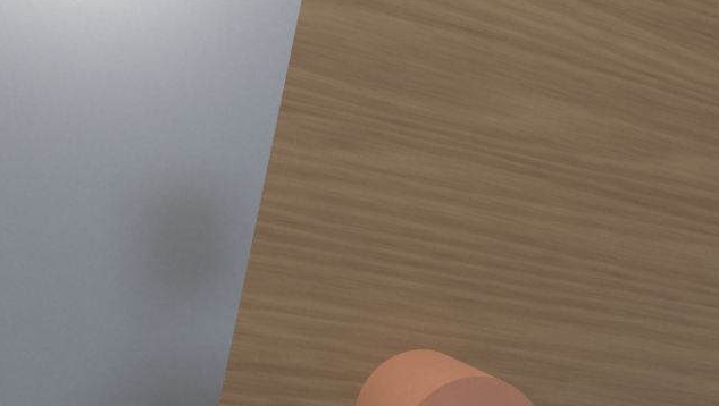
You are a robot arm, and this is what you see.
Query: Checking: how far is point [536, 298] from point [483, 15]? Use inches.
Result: 2.3 inches
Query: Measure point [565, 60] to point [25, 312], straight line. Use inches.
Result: 4.4 inches
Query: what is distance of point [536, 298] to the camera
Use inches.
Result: 4.7 inches
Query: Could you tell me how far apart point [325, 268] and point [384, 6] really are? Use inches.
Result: 2.0 inches
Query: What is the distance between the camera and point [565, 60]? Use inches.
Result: 4.9 inches
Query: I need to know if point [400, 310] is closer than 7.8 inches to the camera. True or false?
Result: true
